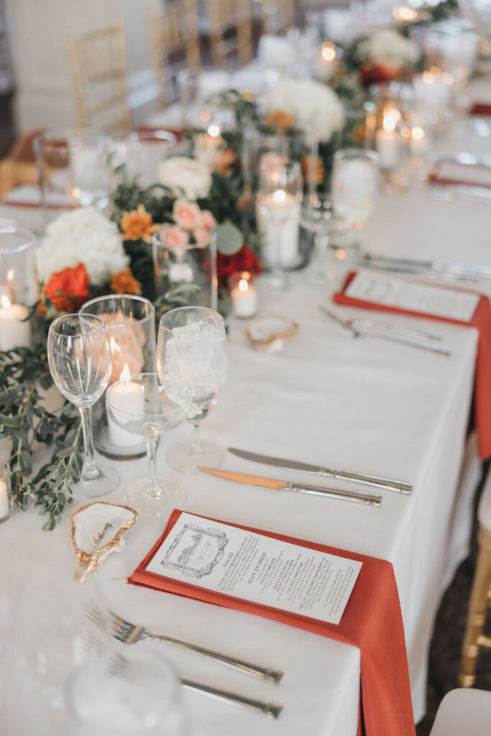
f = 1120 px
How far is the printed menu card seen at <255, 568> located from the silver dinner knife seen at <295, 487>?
About 13.7 cm
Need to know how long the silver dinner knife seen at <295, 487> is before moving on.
About 20.6 cm
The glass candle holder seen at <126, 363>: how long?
About 19.1 cm
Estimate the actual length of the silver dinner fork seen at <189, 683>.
About 18.3 cm
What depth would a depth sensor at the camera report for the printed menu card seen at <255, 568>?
About 113.6 cm
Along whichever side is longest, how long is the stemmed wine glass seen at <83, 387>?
About 19.6 cm
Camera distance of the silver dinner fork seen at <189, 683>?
About 102.4 cm
